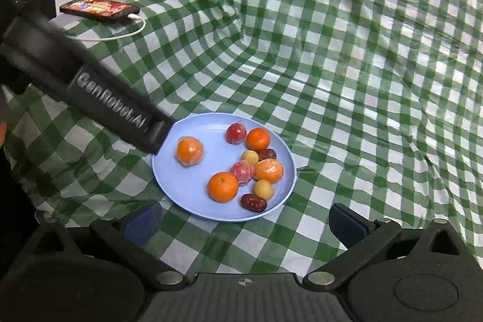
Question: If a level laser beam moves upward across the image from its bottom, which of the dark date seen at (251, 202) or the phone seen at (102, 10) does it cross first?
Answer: the dark date

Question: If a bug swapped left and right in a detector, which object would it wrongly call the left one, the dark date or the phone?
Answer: the dark date

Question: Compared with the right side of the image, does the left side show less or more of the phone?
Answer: more

